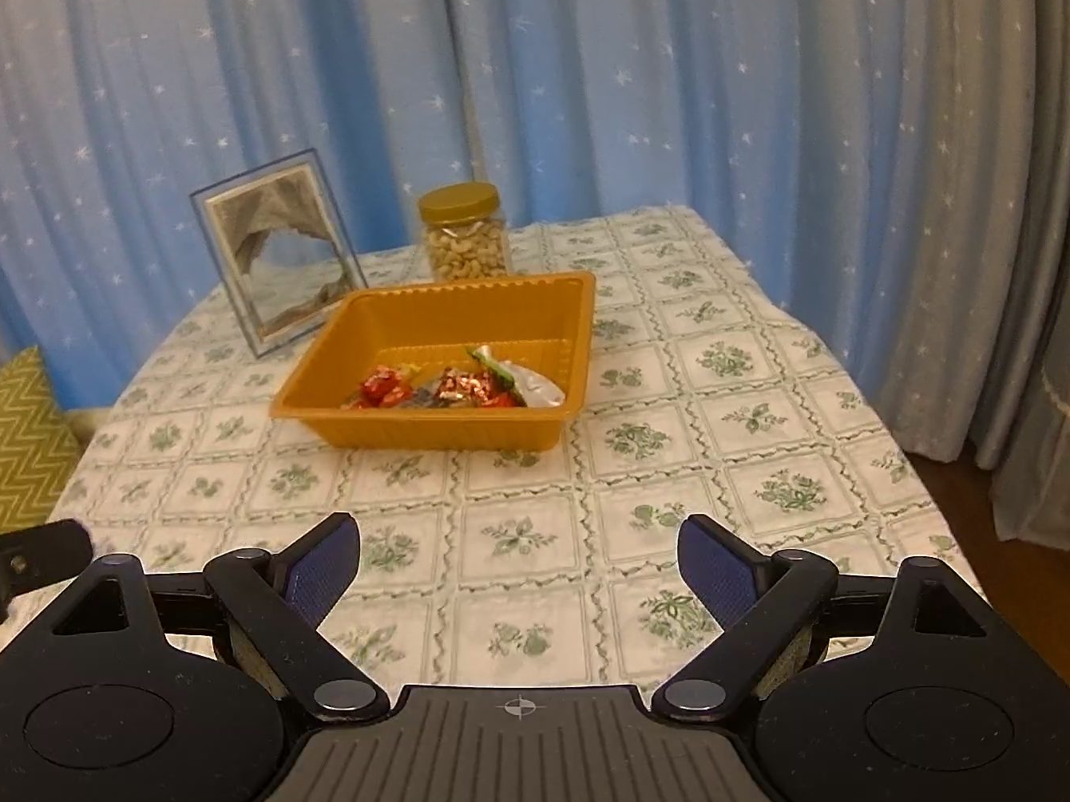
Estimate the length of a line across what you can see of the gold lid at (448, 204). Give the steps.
Real size ≈ 9.2 cm
Edge pixels: (418, 210), (499, 196)
Size in pixels = sqrt((499 - 418)^2 + (210 - 196)^2) = 82 px
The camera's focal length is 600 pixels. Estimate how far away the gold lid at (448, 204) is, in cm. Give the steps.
Depth = focal length * real size / size in pixels = 600 * 9.2 / 82 = 67.3 cm
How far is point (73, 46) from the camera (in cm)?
72.3
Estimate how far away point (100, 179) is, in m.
0.864
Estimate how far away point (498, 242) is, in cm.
67.6
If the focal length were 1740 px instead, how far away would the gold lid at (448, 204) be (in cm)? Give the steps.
Depth = focal length * real size / size in pixels = 1740 * 9.2 / 82 = 195.2 cm
